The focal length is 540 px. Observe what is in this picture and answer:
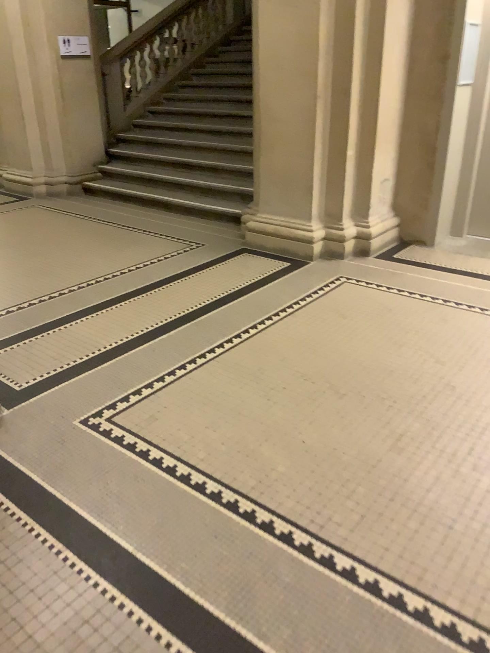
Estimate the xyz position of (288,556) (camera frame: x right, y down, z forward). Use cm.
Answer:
(15, 77, 177)

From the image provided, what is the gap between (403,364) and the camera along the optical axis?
2.91 metres

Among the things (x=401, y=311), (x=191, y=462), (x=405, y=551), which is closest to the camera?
(x=405, y=551)

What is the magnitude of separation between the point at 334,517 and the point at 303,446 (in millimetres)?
417

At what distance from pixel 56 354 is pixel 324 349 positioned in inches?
59.5

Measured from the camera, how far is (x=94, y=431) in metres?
2.41

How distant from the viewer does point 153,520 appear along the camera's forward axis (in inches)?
75.9

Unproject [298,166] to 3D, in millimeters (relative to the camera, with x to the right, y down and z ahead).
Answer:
(440, -1236, 4371)

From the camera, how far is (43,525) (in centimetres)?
191

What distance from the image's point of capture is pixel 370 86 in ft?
13.7

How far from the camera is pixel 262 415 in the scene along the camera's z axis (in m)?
2.51

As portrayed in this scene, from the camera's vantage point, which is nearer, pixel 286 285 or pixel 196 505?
pixel 196 505

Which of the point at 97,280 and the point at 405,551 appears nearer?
the point at 405,551

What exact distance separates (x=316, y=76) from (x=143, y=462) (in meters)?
3.13

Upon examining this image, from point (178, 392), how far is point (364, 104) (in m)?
2.82

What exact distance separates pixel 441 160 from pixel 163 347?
2.95 meters

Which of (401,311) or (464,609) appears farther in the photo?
(401,311)

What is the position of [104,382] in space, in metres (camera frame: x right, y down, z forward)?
(-0.71, 0.32, 2.78)

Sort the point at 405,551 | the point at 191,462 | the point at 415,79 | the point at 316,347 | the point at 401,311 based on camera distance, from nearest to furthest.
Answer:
the point at 405,551 < the point at 191,462 < the point at 316,347 < the point at 401,311 < the point at 415,79

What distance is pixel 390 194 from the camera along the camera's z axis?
458 cm

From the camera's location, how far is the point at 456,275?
4.16 meters

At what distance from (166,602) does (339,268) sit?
10.2ft

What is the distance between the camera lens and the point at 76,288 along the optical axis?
3992 millimetres
